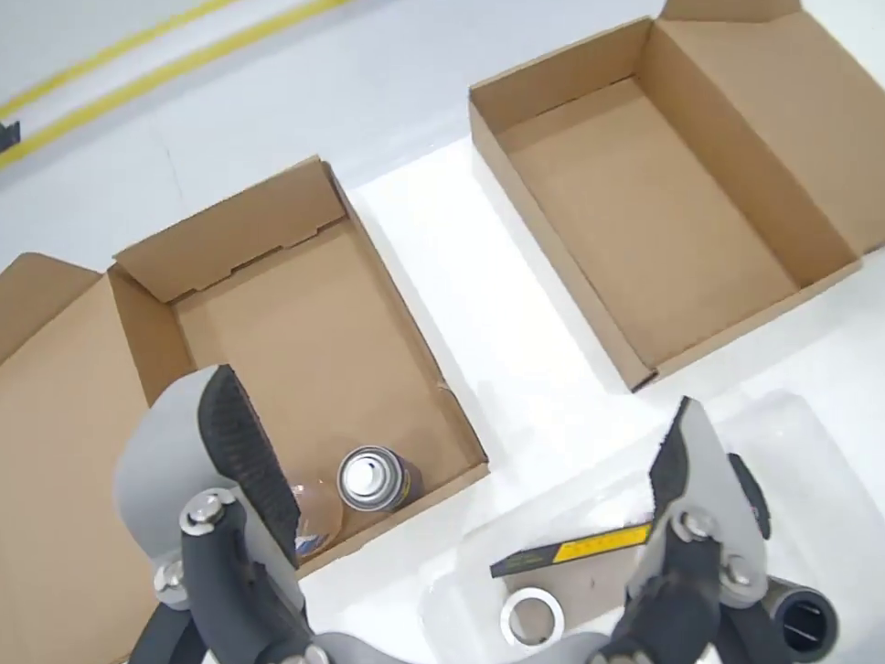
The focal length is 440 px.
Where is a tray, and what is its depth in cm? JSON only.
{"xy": [837, 484], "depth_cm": 28.4}
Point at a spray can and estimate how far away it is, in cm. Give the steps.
Location: (368, 479)
Edges: (379, 446), (379, 512)
Size in pixels = 512 - 446 = 66 px
Actual size ≈ 4.3 cm
Distance from the camera = focal length × actual size / size in pixels = 440 × 4.3 / 66 = 28.7 cm
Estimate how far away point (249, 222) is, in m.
0.401
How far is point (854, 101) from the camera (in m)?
0.463
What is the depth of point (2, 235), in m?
1.488
